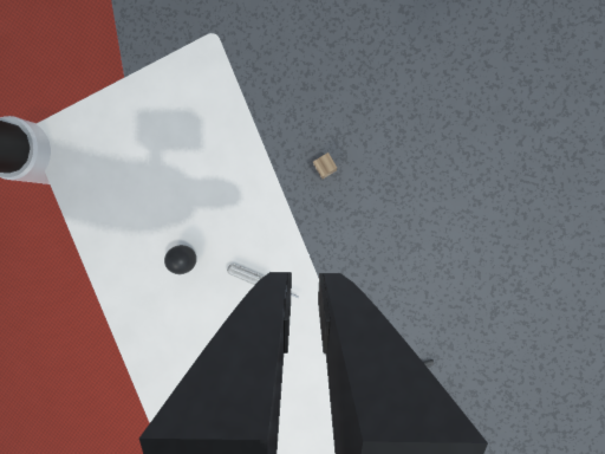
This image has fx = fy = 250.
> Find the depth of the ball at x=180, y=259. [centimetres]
32.3 cm from the camera.
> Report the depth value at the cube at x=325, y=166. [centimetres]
Maybe 31.6 cm.
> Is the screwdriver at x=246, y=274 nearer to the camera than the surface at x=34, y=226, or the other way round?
The closer one is the screwdriver at x=246, y=274.
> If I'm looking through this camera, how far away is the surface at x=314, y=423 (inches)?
About 13.9 in from the camera.
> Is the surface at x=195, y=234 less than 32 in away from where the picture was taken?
yes
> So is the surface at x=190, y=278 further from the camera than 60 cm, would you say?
no
